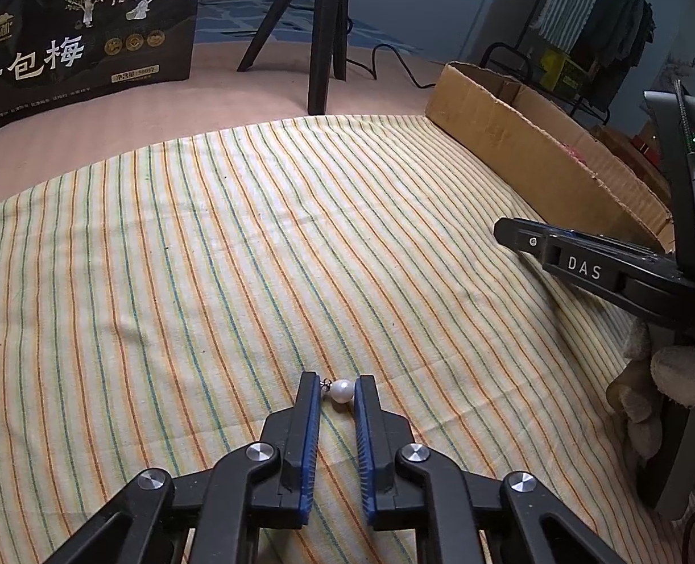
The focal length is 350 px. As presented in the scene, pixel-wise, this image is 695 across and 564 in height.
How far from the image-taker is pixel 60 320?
0.106 meters

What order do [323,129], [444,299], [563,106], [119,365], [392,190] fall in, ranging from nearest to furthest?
1. [119,365]
2. [444,299]
3. [392,190]
4. [323,129]
5. [563,106]

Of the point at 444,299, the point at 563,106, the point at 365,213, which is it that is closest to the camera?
the point at 444,299

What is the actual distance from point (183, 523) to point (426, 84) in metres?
0.516

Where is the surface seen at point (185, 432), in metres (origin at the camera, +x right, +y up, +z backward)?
(-0.053, -0.049, -0.099)

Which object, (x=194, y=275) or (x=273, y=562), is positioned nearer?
(x=273, y=562)

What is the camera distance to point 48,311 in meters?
0.106

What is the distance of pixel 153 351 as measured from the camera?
11.3 cm

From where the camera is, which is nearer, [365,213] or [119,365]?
[119,365]

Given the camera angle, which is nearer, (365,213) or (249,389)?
(249,389)

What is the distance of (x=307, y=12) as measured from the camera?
30.38 inches

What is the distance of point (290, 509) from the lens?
60mm

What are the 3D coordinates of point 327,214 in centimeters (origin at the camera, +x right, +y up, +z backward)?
(-1.1, 3.6, -18.4)

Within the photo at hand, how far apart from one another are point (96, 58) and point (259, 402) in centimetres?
31.8

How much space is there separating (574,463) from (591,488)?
20mm

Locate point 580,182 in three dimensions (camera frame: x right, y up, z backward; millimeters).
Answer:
(173, 76, -210)

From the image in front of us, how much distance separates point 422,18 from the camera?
149.9cm

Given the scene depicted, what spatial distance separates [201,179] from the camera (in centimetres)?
17.7

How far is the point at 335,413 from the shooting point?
11.8 centimetres

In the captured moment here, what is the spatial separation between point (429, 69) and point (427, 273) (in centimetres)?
49.2

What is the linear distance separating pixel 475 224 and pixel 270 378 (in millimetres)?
167

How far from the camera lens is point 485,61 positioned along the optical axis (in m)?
1.592

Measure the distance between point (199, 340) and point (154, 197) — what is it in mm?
89
